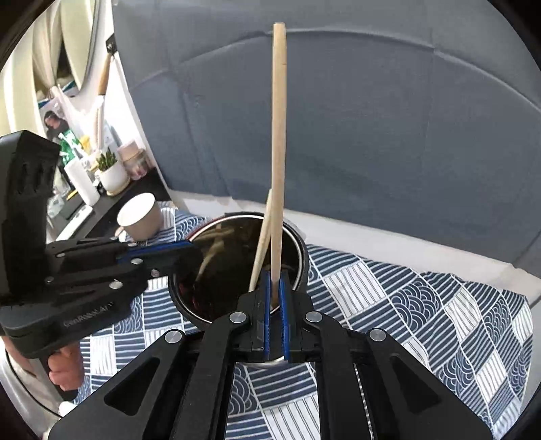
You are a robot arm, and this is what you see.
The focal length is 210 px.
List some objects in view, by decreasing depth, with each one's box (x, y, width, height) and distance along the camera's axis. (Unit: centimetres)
white plant pot: [99, 161, 30, 33], 42.0 cm
small green succulent: [97, 149, 20, 23], 39.9 cm
beige mug: [117, 193, 46, 48], 35.7 cm

